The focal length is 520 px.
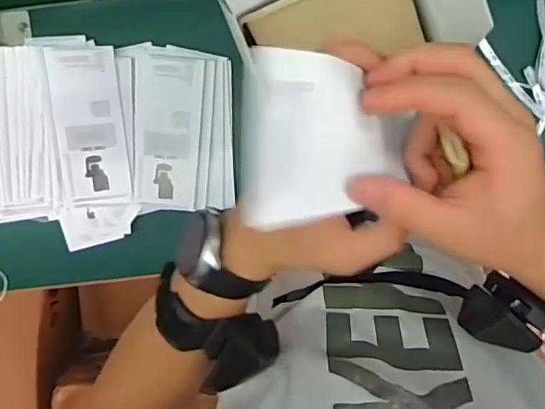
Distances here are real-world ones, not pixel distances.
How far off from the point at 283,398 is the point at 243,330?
5.1 centimetres

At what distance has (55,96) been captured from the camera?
0.624 m

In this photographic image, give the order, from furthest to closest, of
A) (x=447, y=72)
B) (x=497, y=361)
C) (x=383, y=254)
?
(x=497, y=361), (x=383, y=254), (x=447, y=72)

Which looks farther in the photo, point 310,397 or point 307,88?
point 310,397

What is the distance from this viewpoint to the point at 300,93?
0.228 m

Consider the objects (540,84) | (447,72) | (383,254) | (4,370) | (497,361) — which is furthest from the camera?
(4,370)

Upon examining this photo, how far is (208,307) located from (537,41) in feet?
1.698

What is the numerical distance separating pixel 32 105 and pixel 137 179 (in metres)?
0.144

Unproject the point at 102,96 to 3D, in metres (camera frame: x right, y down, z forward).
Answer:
(-0.202, -0.128, 0.638)

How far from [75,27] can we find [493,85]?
0.558 m

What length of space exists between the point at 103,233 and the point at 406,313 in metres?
0.428

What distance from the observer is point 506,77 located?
62.7cm

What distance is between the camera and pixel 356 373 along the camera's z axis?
1.085ft

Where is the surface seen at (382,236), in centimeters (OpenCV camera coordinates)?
(6.4, 1.8, 30.1)

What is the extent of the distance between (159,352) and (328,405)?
152mm

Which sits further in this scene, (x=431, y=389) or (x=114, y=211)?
(x=114, y=211)

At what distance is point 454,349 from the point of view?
35.3 centimetres

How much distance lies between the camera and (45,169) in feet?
2.101

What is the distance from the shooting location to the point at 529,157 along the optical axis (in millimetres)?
253

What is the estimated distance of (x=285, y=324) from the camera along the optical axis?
1.373 ft

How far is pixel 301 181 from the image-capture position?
23.3cm

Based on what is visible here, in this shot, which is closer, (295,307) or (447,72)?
(447,72)

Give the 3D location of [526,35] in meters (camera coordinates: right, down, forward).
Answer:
(0.308, -0.206, 0.618)
